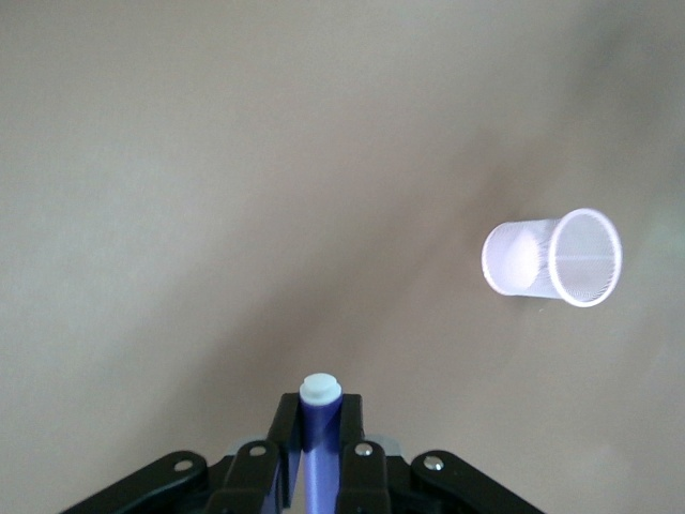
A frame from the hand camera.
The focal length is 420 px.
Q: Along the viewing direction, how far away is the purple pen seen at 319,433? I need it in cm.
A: 14.3 centimeters
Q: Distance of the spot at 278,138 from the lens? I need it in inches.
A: 14.0 inches
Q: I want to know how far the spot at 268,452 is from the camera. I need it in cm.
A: 11.6 centimeters
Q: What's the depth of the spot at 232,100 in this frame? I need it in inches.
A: 13.5 inches
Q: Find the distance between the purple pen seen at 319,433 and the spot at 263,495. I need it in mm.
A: 52 millimeters
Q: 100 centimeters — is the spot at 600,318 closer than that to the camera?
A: Yes
